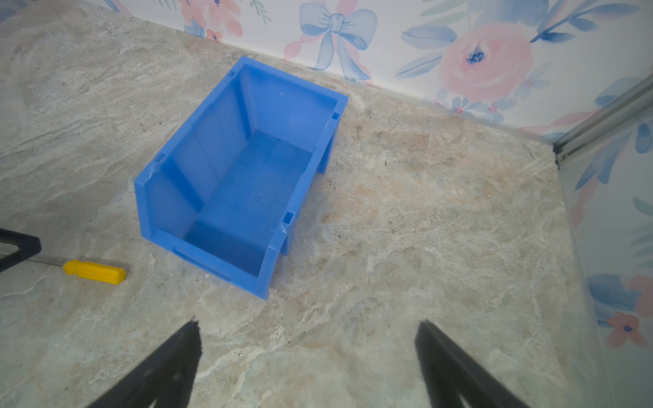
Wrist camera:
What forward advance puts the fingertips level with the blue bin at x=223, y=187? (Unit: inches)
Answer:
10 inches.
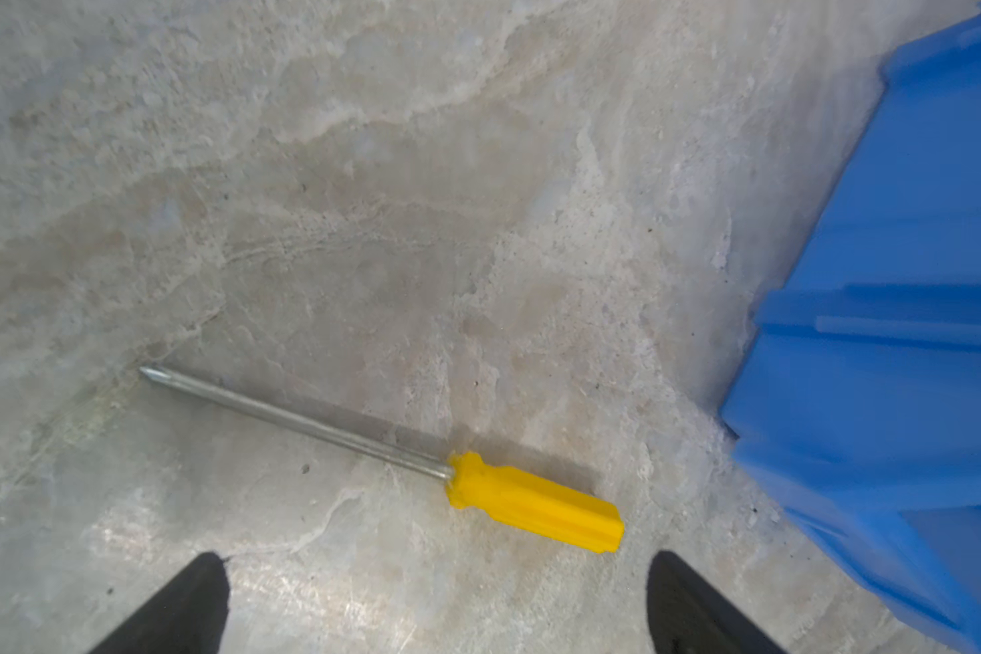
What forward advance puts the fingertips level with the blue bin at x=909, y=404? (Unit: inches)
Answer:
2 inches.
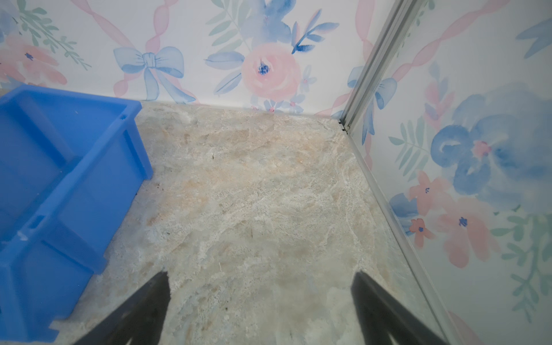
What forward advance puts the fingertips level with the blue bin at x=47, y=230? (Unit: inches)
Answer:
2 inches.
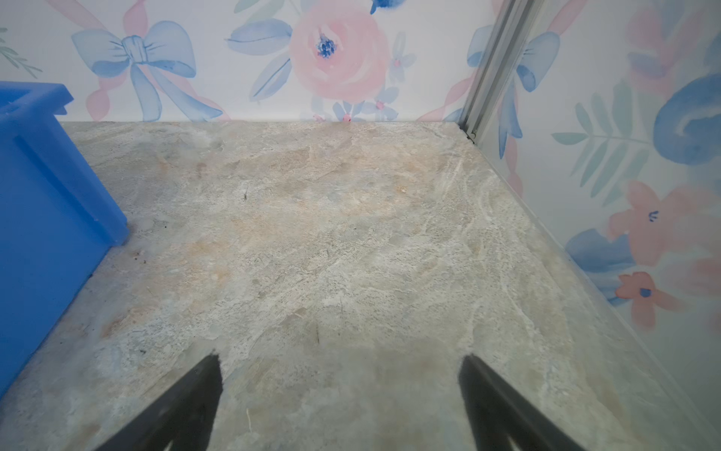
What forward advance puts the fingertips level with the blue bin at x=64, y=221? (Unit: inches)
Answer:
4 inches.
